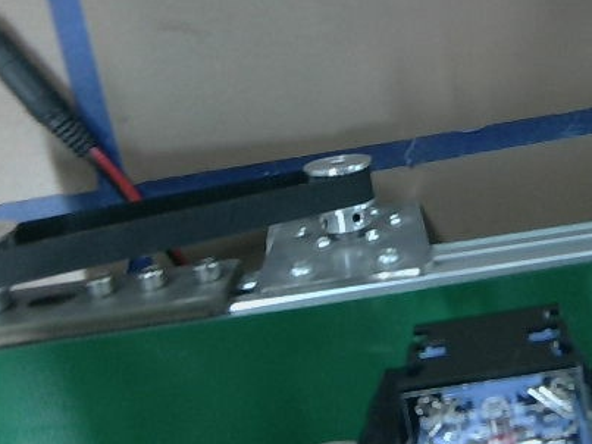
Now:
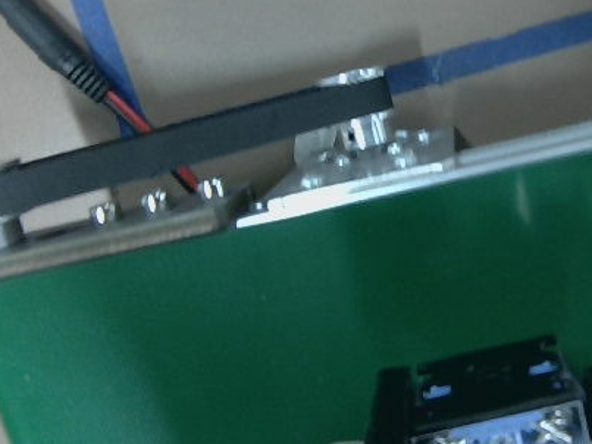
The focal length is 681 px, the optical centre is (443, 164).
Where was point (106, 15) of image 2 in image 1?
[96, 74]
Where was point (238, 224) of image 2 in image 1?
[233, 308]
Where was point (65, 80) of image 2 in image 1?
[49, 132]
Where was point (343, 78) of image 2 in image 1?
[332, 171]
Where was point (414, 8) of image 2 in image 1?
[394, 97]
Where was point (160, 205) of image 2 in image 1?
[156, 282]
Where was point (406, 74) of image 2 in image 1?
[380, 154]
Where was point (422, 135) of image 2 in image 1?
[393, 218]
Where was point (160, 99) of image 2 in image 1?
[142, 156]
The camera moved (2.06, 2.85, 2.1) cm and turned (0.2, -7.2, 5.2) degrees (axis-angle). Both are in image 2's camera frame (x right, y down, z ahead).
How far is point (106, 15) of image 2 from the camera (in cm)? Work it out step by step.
Match in image 1: (96, 74)
Lens distortion: small
Corrected for the turn = (96, 74) rotated by (-0.2, 7.2, -5.2) degrees = (192, 108)
Disparity in y = 108 − 15 = 93 px
Pixels from centre = 108 − 164 = -56 px
Depth = (focal length × move down − pixels from centre × move ahead) / disparity = (681 × 2.85 − (-56) × 2.1) / 93 = (1940.85 − (-117.6)) / 93 = 2058.45 / 93 = 22.1 cm
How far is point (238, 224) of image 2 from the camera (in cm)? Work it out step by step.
Match in image 1: (233, 308)
Lens distortion: small
Corrected for the turn = (233, 308) rotated by (-0.2, 7.2, -5.2) degrees = (337, 320)
Disparity in x = 337 − 238 = 99 px
Pixels from centre = 337 − 443 = -106 px
Depth = (focal length × move right − pixels from centre × move ahead) / disparity = (681 × 2.06 − (-106) × 2.1) / 99 = (1402.86 − (-222.6)) / 99 = 1625.46 / 99 = 16.4 cm
